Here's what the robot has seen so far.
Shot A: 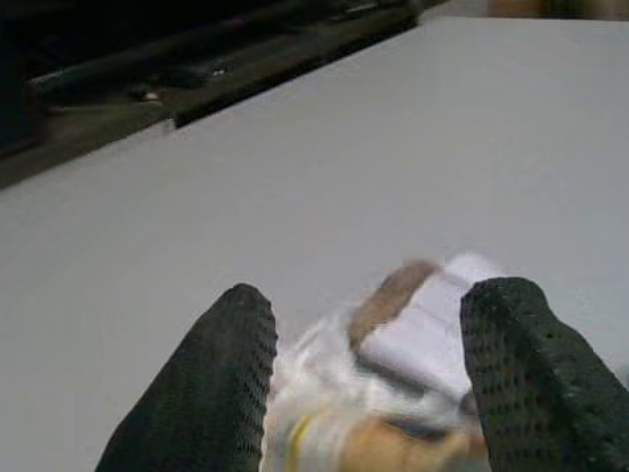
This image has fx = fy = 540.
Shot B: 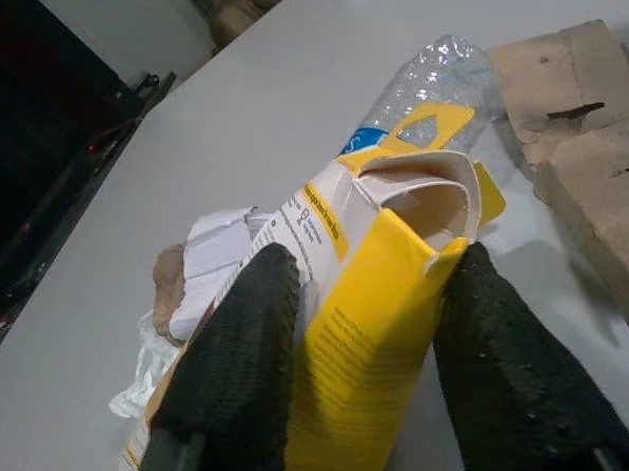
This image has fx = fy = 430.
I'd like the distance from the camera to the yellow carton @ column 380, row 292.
Around 3.3 inches.

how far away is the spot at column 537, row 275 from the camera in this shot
It's roughly 5.9 inches from the lens.

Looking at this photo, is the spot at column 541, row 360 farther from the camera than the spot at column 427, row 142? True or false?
false

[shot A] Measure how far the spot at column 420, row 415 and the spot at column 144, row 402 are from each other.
Roughly 7.6 inches in a straight line.

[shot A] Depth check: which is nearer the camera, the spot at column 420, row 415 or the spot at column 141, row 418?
The spot at column 141, row 418 sits closer.

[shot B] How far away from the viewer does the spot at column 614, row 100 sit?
It's roughly 6.6 inches from the lens.

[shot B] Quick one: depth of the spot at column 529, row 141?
Somewhere near 7.0 inches.

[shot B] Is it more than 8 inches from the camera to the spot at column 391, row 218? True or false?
false

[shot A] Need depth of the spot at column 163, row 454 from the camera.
It's 2.4 inches away.

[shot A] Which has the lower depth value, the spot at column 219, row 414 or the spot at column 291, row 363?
The spot at column 219, row 414, by the look of it.

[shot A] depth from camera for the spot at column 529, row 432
Roughly 2.9 inches.

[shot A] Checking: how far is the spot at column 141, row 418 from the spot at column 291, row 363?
Best guess: 8.6 inches.

